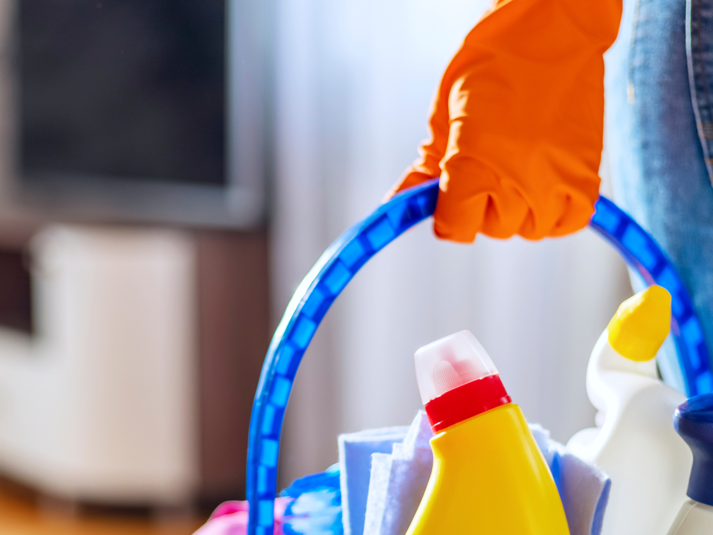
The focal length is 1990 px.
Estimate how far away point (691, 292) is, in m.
1.173
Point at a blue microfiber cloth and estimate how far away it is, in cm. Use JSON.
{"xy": [359, 483], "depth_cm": 113.2}
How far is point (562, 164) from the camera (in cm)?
107.1
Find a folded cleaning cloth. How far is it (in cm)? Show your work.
Location: (415, 473)
Opposite edges: (367, 506), (606, 496)
Apparent size = sqrt((606 - 367)^2 + (506 - 496)^2) = 239 px
True size: about 12.8 cm
Distance = focal length * true size / apparent size = 1990 * 12.8 / 239 = 106.6 cm
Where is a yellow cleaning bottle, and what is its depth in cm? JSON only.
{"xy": [482, 507], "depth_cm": 99.1}
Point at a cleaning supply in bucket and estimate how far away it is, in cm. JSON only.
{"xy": [632, 450], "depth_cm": 107.9}
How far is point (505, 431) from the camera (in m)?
0.996
